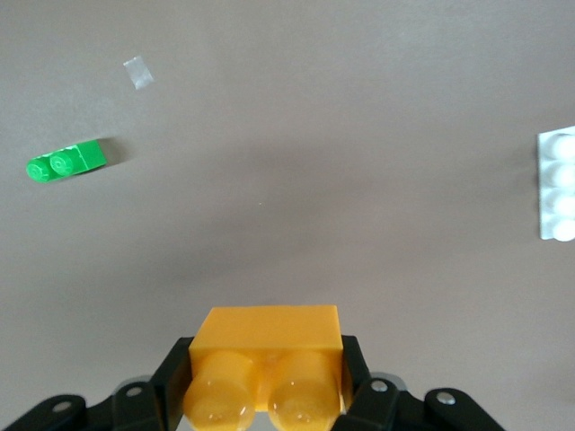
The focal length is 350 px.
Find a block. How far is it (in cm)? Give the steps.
Pixel: (270, 359)
Opposite edges: (192, 368), (340, 368)
Size in pixels = 340 - 192 = 148 px
Actual size ≈ 5.9 cm
Distance = focal length * actual size / size in pixels = 350 * 5.9 / 148 = 14.0 cm
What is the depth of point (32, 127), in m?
0.420
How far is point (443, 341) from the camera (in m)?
0.478
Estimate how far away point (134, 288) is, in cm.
49.4
